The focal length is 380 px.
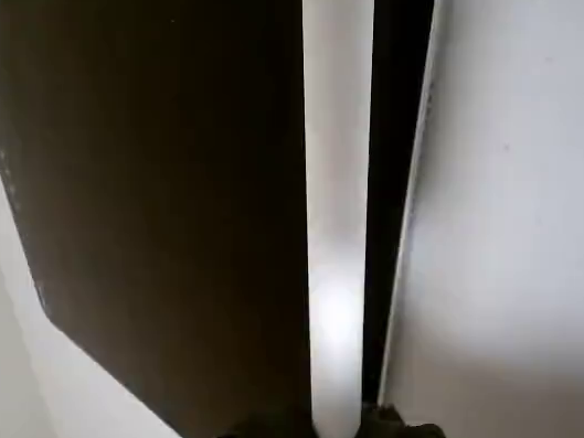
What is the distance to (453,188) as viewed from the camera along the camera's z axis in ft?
0.234

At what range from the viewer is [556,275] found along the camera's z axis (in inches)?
2.55

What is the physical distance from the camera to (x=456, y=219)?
0.073 metres

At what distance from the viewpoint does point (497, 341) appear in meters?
0.073

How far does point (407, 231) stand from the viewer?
7.9cm

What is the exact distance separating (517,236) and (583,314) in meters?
0.016

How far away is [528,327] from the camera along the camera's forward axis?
0.228ft

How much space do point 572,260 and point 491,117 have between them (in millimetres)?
26

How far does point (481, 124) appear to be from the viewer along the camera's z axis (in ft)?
0.216

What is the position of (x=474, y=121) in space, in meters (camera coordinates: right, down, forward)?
(0.029, -0.016, 0.066)

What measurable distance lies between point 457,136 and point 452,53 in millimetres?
13

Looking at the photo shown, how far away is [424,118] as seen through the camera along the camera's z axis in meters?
0.071

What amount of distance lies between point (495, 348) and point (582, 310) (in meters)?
0.016

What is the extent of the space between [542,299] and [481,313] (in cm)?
1.0

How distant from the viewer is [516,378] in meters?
0.073

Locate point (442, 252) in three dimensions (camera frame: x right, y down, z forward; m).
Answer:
(0.029, 0.007, 0.076)

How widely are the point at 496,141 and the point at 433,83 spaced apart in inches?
0.56

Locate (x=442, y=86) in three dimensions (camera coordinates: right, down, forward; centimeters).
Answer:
(2.5, -2.2, 6.8)
